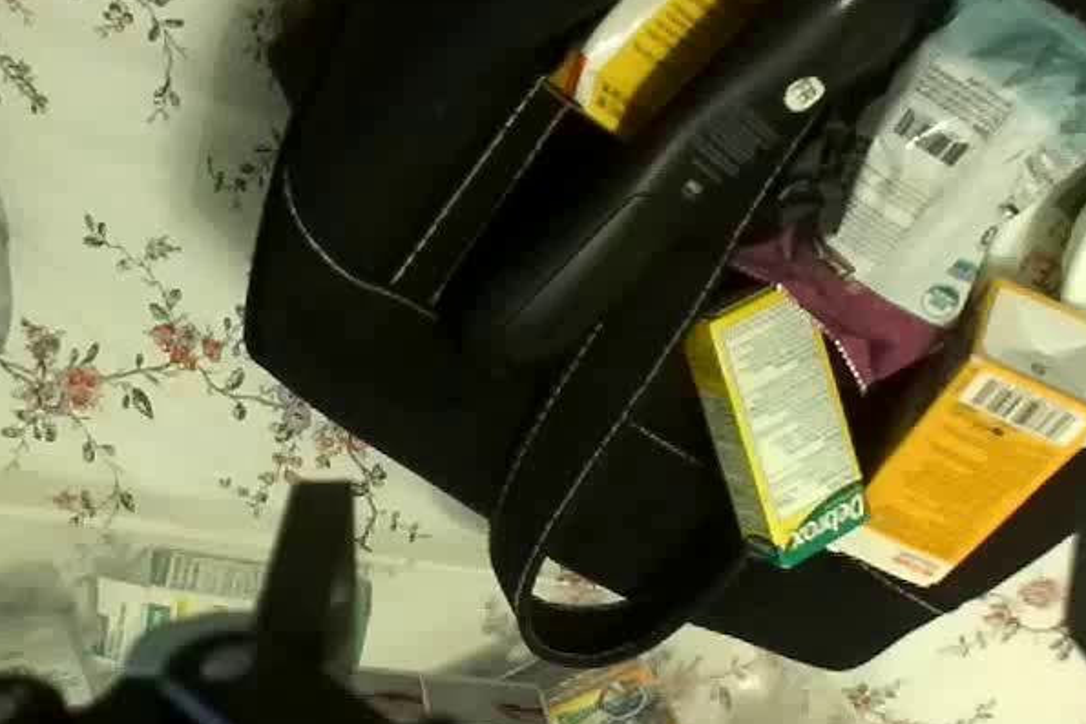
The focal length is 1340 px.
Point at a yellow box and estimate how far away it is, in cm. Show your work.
Location: (1017, 396)
Edges: (910, 394), (1039, 484)
Span in the image = √((1039 − 910)² + (484 − 394)²) = 157 px
True span ≈ 5.6 cm
Distance = focal length × true span / span in the image = 1340 × 5.6 / 157 = 47.8 cm
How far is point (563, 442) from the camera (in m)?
0.493
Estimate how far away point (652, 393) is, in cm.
51.9
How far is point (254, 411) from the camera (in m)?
0.587
